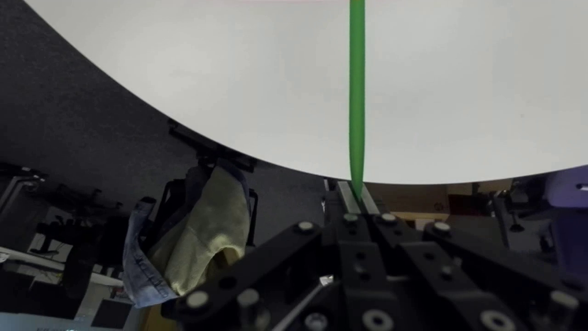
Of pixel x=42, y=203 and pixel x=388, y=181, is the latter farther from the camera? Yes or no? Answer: no
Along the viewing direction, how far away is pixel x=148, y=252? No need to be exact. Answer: Roughly 136 centimeters.
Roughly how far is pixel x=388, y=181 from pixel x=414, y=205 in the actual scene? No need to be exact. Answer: Estimated: 114 centimeters.
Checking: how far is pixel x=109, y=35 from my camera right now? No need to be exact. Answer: Somewhere near 49 centimeters.
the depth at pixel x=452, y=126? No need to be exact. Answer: I'd estimate 58 centimeters.
